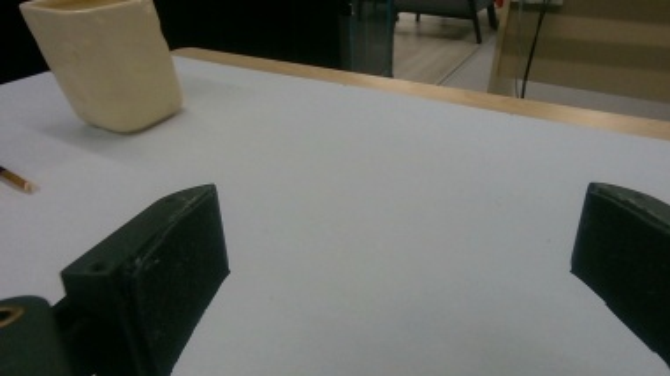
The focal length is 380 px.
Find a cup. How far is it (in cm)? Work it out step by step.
Position in the image: (104, 60)
Edge pixels: (55, 76), (163, 40)
Span in pixels = √((163 − 55)² + (76 − 40)²) = 114 px
Physical span ≈ 10.2 cm
Distance from the camera = focal length × physical span ÷ span in pixels = 380 × 10.2 ÷ 114 = 34.0 cm
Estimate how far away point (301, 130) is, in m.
0.379
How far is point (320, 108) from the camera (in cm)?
42.2
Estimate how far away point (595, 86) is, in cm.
141.3
